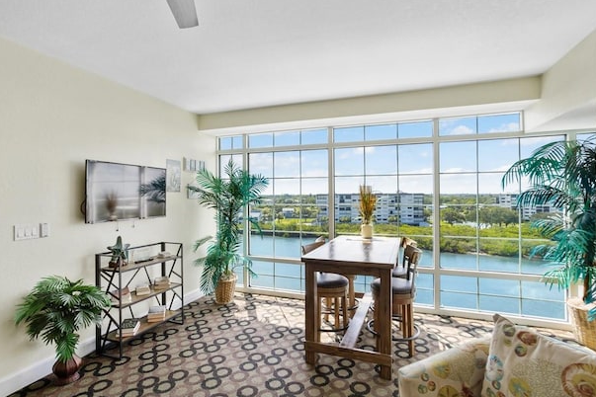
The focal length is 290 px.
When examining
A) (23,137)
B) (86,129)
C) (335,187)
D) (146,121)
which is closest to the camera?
(23,137)

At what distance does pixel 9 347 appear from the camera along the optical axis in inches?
89.9

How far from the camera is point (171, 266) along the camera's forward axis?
3.91m

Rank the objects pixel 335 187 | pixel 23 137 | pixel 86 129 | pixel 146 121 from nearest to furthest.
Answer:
pixel 23 137, pixel 86 129, pixel 146 121, pixel 335 187

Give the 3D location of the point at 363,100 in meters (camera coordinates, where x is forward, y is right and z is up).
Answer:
(3.75, 0.82, 1.25)

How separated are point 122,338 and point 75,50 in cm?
262

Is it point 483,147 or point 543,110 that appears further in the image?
point 483,147

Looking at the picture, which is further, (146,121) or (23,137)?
(146,121)

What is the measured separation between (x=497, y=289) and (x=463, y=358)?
9.35 ft

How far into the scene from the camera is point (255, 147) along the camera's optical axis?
4.67 meters

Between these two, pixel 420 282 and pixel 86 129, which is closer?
pixel 86 129

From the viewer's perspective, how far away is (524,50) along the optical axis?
2.60 meters

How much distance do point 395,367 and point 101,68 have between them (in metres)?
3.91

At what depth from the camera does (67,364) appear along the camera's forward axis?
2.38 m

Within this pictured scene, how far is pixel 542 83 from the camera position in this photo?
3116mm

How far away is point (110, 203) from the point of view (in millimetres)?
2978

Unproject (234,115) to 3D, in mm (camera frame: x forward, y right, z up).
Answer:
(4274, -929, 1221)

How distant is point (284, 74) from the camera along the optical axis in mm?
3047

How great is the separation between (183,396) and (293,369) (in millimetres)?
894

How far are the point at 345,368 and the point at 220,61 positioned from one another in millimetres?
2989

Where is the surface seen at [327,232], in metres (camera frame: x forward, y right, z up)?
(4.32, 0.43, -0.50)

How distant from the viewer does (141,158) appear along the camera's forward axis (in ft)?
11.5

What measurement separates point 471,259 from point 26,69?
5015 mm
